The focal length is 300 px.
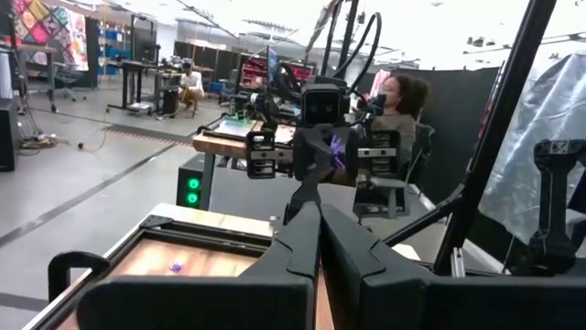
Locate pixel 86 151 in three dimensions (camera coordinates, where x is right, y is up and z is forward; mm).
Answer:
(-2502, 188, 3528)

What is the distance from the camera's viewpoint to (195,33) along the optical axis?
5.17 meters

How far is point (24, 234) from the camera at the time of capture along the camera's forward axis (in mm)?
1959

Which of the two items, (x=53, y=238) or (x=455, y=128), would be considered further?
(x=455, y=128)

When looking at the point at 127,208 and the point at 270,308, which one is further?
the point at 127,208

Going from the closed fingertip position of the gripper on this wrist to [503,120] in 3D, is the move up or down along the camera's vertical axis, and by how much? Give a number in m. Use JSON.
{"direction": "up", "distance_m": 0.116}

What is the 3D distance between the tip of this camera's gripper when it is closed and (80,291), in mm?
573

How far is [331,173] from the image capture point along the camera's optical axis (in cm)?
33.8

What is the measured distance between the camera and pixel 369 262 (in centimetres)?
6.3

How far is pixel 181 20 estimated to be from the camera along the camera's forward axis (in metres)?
5.15

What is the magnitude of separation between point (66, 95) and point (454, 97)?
6.63 metres

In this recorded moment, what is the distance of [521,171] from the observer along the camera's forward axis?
7.460 feet

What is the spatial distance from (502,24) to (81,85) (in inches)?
268.50

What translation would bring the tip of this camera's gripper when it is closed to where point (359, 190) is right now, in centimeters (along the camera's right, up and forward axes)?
(45.6, -14.6, 203.5)

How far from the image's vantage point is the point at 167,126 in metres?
5.16

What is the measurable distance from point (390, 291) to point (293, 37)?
5382mm

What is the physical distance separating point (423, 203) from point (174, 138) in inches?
145.24

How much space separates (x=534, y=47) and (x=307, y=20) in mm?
4848

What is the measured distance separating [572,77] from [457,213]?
219.8 centimetres

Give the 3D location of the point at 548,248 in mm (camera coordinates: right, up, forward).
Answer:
(598, -191, 689)

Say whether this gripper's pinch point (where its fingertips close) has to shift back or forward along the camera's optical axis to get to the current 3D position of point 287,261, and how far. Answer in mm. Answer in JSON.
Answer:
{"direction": "back", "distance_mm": 46}

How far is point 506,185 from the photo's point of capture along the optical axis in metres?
2.40

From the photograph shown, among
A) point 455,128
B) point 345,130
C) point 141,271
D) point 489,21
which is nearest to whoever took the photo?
point 345,130

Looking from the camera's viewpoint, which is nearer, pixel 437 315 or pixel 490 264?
pixel 437 315

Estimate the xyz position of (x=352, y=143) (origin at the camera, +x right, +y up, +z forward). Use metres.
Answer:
(0.068, 0.028, 0.347)

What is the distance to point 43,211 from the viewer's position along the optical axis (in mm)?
2253

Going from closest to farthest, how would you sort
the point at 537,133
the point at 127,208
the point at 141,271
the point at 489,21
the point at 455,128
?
the point at 141,271 → the point at 537,133 → the point at 127,208 → the point at 455,128 → the point at 489,21
